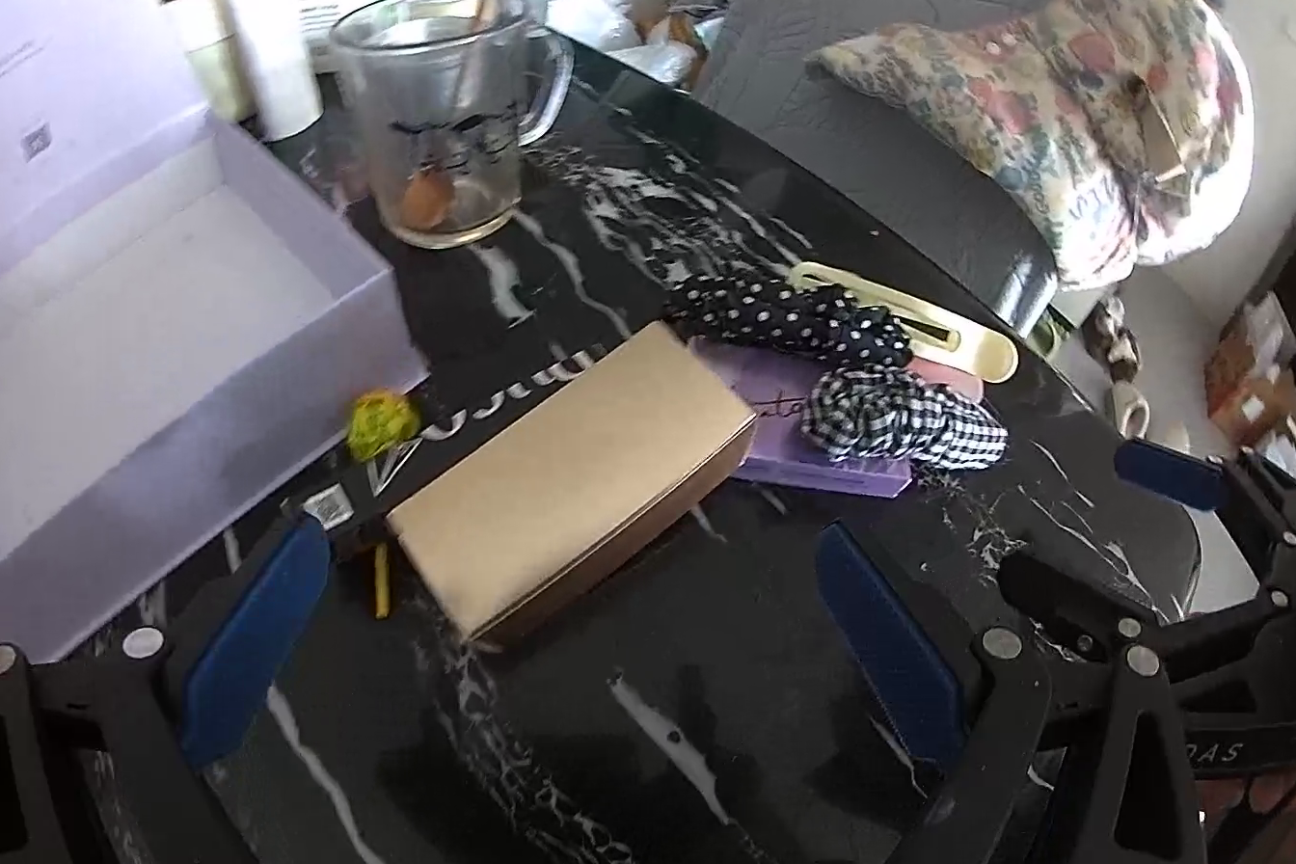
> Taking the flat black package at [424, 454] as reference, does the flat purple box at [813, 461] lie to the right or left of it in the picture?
right
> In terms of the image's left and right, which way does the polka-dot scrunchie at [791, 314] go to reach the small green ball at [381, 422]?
left
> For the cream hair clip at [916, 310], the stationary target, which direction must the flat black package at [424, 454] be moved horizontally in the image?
right
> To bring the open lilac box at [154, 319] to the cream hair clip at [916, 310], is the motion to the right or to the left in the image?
right
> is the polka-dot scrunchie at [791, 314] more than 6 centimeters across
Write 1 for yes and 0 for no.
0
